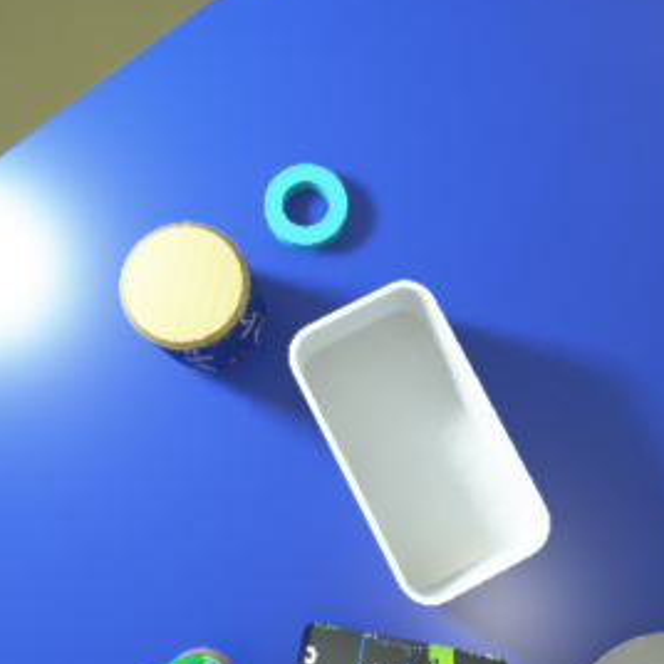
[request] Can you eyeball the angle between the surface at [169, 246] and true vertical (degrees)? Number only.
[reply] 89
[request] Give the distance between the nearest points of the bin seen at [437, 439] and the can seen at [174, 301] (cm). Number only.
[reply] 3
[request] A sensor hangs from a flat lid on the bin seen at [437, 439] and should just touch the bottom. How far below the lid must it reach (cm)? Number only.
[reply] 9
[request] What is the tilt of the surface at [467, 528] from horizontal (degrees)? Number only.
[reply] 0
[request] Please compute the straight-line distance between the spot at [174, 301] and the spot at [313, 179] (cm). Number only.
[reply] 15
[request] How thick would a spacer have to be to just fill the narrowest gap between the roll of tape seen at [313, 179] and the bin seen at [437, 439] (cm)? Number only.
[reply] 6
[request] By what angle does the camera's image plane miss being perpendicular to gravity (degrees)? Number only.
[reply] 9
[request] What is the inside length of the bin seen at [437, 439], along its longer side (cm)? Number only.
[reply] 16
